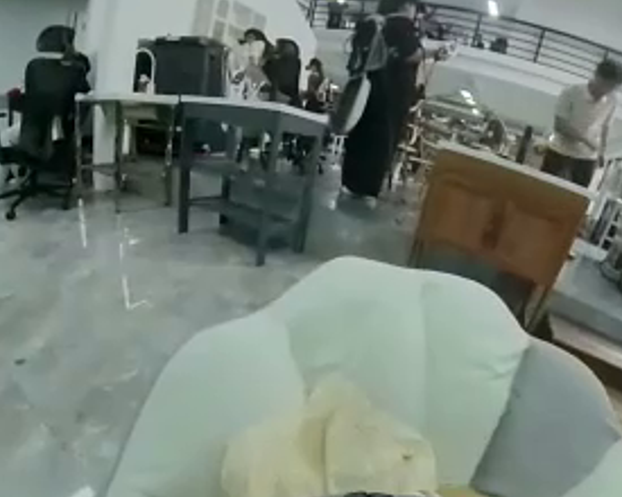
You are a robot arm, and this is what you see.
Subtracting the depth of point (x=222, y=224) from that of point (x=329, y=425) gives -1.9 m.
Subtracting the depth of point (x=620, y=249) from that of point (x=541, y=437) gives -1.9 m.
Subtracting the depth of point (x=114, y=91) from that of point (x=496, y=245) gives -1.4 m.
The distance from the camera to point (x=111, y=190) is 2.7 m.
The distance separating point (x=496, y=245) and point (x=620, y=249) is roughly 2.3 m.
